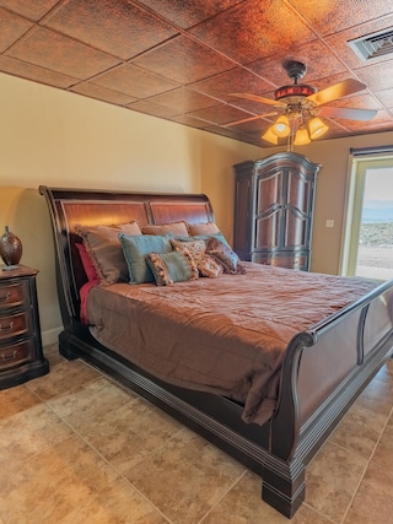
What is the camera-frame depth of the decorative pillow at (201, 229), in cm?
350.4
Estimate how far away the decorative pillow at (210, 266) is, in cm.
278.3
